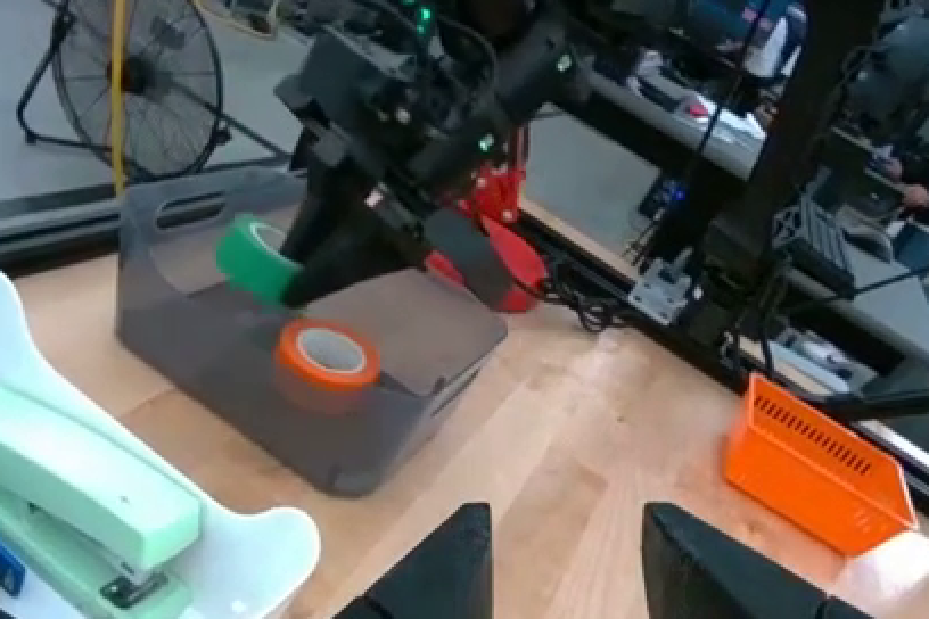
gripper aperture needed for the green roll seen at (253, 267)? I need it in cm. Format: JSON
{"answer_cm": 4.1}
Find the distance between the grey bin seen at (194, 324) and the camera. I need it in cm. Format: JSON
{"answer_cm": 37.6}
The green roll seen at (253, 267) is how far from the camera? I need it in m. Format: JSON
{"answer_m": 0.395}
